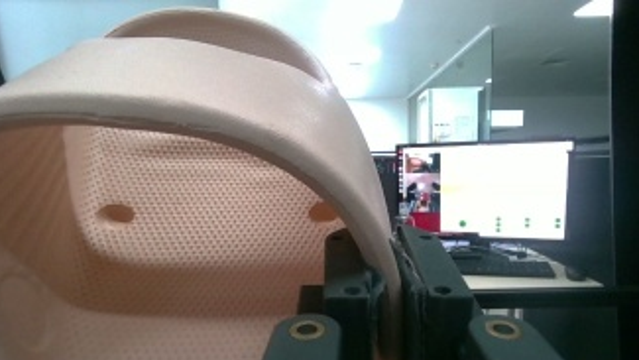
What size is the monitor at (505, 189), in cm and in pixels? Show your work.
Actual size: about 57.1 cm
Opposite edges: (400, 189), (567, 189)
Apparent size = 567 - 400 = 167 px
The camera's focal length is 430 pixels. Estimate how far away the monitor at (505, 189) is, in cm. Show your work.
Distance = focal length * actual size / apparent size = 430 * 57.1 / 167 = 147.0 cm
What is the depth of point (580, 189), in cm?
143.6
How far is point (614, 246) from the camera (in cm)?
118.4
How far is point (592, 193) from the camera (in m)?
1.424
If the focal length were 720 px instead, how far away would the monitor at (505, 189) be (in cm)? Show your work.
Distance = focal length * actual size / apparent size = 720 * 57.1 / 167 = 246.2 cm
